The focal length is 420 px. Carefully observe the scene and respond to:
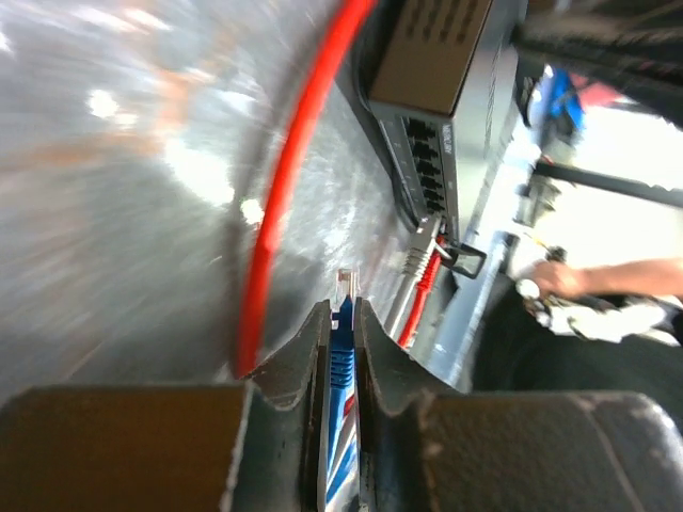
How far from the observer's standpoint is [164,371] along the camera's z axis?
9.8 centimetres

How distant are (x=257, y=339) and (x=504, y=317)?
970 mm

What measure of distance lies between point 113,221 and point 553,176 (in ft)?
15.41

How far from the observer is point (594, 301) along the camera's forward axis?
0.97m

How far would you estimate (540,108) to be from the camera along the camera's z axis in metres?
0.68

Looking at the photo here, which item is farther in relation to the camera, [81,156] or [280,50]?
[280,50]

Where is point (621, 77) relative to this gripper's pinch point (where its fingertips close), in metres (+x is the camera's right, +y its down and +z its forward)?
(0.106, -0.087, 0.008)

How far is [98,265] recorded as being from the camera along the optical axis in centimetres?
7.4

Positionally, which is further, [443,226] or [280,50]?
[443,226]

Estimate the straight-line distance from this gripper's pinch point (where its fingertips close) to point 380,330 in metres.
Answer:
0.04

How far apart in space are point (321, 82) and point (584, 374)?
964 millimetres

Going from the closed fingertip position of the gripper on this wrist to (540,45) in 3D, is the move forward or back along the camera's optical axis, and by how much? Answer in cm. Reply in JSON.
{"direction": "forward", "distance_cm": 2.2}

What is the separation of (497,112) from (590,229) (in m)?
4.61

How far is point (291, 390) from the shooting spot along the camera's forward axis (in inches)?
2.90

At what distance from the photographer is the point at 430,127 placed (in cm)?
12.3

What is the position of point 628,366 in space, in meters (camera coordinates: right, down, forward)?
(0.589, 0.229, 0.868)

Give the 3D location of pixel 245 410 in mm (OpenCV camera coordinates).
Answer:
(-9, 13, 36)

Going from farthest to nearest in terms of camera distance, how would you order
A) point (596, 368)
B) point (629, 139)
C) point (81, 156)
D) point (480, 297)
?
1. point (629, 139)
2. point (596, 368)
3. point (480, 297)
4. point (81, 156)

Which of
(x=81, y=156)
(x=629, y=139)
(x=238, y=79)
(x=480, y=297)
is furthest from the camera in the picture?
(x=629, y=139)

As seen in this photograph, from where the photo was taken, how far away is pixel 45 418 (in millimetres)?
32

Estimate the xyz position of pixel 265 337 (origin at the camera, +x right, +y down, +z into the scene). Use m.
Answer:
(-0.027, 0.026, 0.135)

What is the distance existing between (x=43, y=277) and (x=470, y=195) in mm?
190

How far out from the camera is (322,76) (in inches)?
4.27

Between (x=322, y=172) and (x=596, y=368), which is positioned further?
(x=596, y=368)

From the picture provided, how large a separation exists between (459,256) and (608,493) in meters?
0.23

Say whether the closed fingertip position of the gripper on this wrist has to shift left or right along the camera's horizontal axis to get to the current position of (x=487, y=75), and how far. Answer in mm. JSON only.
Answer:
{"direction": "right", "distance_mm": 51}

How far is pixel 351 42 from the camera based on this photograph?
0.12 meters
